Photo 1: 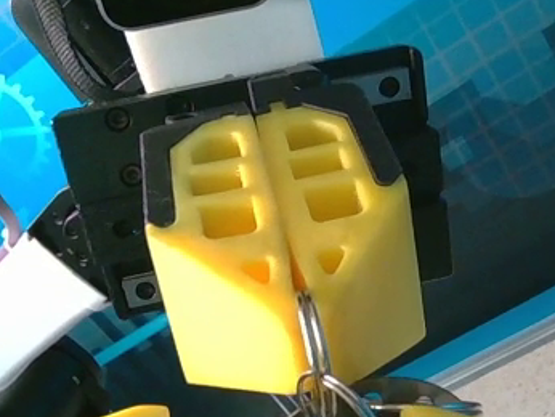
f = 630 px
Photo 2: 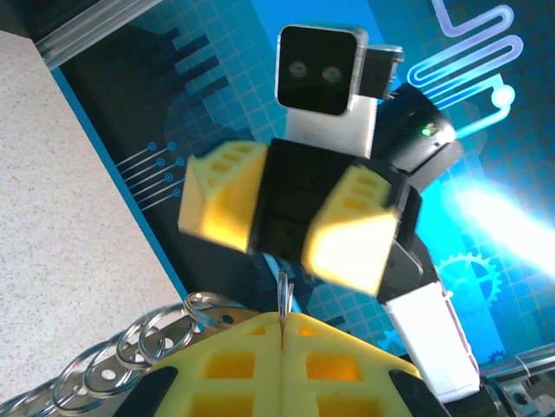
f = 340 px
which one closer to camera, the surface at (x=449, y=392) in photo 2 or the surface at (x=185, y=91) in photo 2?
surface at (x=449, y=392) in photo 2
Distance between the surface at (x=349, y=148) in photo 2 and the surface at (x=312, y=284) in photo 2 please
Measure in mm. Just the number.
601
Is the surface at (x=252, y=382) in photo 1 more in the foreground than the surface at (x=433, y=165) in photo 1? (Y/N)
Y
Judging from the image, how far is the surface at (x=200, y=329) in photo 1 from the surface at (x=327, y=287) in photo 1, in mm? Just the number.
28
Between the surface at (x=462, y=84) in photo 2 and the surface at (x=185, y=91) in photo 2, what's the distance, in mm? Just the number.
533
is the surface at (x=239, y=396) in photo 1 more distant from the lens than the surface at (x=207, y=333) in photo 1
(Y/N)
Y
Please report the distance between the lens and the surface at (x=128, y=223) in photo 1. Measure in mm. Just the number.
174
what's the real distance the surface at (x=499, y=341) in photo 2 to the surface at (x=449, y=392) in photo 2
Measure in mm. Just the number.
484
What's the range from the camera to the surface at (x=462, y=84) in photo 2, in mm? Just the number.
617
